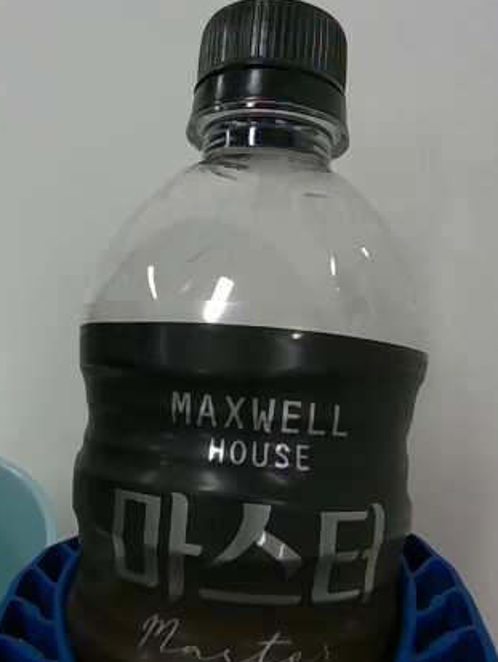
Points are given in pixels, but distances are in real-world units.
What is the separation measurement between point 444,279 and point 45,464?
302mm

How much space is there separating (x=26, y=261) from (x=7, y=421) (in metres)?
0.13

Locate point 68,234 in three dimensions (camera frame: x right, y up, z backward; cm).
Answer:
(-9.9, 5.3, -34.5)

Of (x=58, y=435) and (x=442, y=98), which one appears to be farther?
(x=58, y=435)

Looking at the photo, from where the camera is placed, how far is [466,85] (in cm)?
23.5

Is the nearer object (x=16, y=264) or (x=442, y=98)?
(x=442, y=98)

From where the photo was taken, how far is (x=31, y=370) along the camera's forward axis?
40.5 centimetres

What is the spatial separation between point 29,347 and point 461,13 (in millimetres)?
302

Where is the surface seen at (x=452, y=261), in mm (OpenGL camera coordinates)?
(82, 28, -257)

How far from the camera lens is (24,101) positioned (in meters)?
0.33

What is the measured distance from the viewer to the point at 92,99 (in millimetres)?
308

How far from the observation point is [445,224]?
25.3 cm

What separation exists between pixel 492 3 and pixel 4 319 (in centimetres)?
31.9

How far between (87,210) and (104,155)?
0.105 ft

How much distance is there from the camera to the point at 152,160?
0.31 metres

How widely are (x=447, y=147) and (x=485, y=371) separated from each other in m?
0.09

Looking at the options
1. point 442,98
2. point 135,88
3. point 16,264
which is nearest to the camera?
point 442,98

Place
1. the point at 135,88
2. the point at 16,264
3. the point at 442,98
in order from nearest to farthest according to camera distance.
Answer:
1. the point at 442,98
2. the point at 135,88
3. the point at 16,264

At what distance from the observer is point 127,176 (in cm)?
31.5

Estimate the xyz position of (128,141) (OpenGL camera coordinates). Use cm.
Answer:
(-5.8, 9.2, -30.8)

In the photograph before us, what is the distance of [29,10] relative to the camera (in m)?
0.31

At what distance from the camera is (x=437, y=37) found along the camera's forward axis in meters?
0.23
